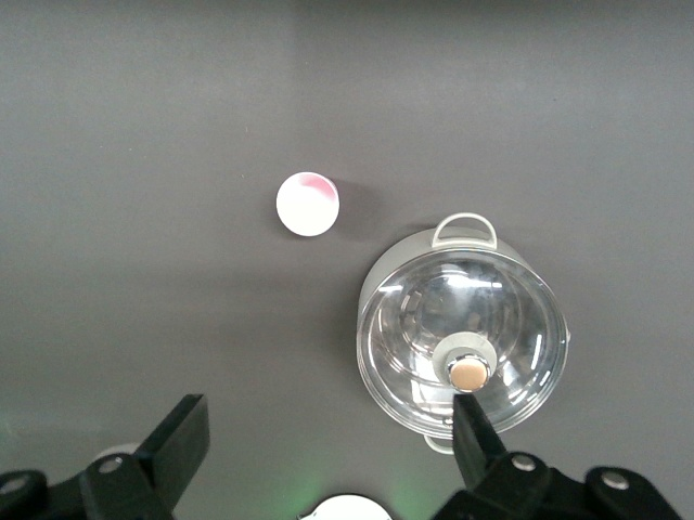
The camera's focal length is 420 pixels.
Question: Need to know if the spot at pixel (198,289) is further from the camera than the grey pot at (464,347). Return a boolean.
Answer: true

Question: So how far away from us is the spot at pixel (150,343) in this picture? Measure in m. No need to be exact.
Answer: The range from the camera to the spot at pixel (150,343) is 0.67 m.

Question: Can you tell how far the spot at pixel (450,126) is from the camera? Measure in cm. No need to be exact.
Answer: In this image, the depth of the spot at pixel (450,126) is roughly 55 cm.

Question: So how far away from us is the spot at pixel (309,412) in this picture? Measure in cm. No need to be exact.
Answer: The distance from the camera to the spot at pixel (309,412) is 68 cm.

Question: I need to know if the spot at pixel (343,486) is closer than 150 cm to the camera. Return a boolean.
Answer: true

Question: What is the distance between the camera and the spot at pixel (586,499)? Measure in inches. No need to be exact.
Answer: The camera sees the spot at pixel (586,499) at a depth of 4 in.

